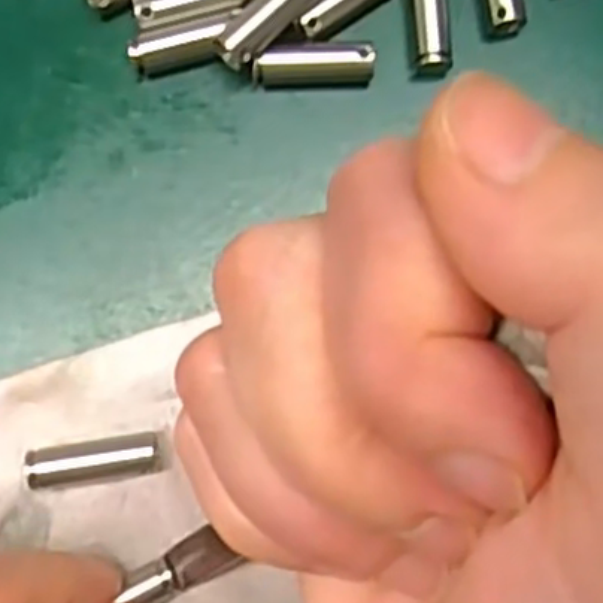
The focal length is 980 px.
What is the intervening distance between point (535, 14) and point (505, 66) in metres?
0.01

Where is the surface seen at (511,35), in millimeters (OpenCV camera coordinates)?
(44, -55, 207)

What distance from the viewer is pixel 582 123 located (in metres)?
0.21

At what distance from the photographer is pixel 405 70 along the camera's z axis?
20.5 centimetres

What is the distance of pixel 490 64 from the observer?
0.679 feet

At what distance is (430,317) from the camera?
97 mm

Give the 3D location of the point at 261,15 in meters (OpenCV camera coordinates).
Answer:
(-0.008, -0.055, 0.191)

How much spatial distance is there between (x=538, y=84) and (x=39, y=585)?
5.47 inches

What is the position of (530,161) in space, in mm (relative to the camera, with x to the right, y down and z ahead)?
(21, -13, 91)

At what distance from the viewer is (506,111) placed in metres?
0.09

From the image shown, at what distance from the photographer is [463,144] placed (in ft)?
0.30

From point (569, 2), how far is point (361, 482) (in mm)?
138

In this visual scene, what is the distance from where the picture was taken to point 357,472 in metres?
0.11

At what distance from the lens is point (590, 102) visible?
208 mm

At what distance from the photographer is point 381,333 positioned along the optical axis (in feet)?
0.33
